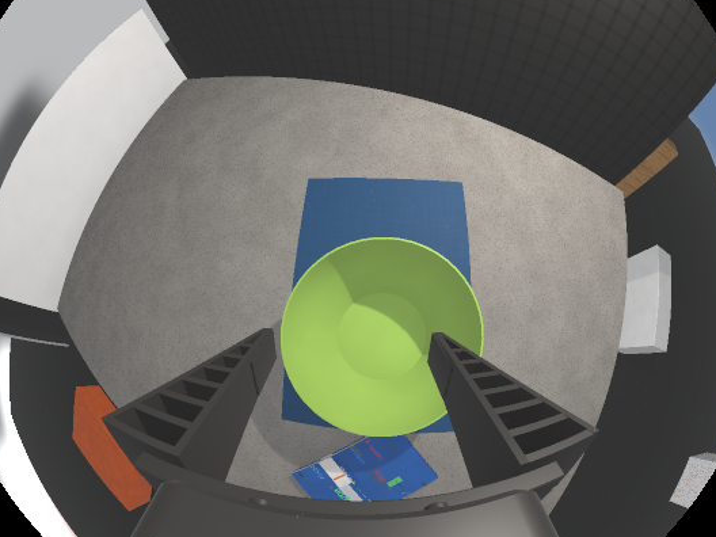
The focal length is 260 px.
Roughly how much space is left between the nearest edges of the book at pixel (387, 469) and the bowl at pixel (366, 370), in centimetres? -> 4.3
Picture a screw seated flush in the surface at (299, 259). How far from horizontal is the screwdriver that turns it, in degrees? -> 89
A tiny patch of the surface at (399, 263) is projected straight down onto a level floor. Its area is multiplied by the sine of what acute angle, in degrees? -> 29
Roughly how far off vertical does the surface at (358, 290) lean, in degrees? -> 40
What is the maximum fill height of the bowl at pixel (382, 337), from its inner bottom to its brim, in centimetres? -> 8.8
